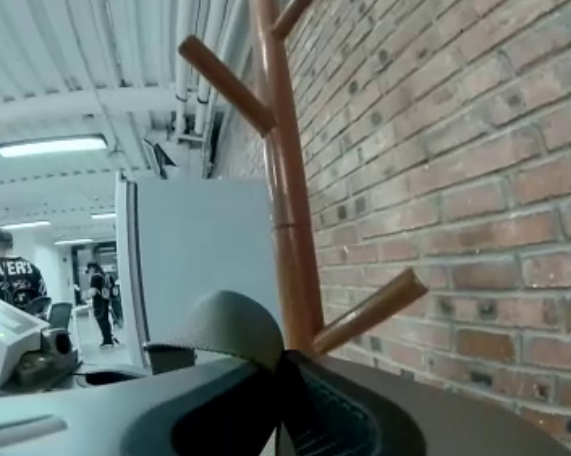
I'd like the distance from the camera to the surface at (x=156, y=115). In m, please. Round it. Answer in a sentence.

The distance from the camera to the surface at (x=156, y=115) is 2.36 meters.

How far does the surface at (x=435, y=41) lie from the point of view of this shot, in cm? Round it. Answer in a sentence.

The camera is separated from the surface at (x=435, y=41) by 33 centimeters.

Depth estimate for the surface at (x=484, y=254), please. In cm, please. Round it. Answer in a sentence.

The surface at (x=484, y=254) appears at a camera distance of 31 centimeters.

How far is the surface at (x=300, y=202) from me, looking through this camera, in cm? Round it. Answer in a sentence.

The depth of the surface at (x=300, y=202) is 18 centimeters.

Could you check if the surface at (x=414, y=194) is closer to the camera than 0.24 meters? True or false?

False.

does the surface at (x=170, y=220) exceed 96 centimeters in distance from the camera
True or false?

False.

